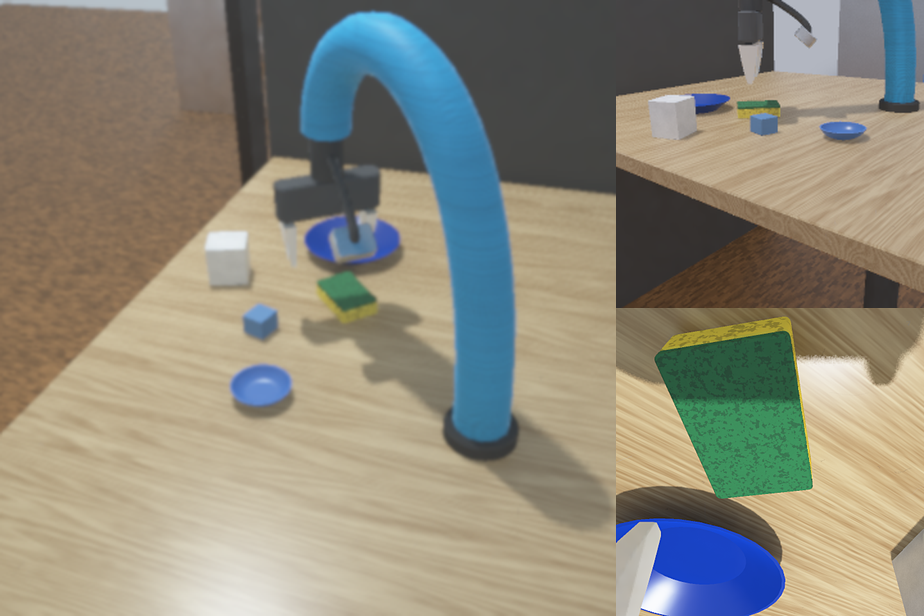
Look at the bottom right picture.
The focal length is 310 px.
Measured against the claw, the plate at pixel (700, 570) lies left.
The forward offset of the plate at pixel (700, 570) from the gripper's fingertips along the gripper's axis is 8 cm.
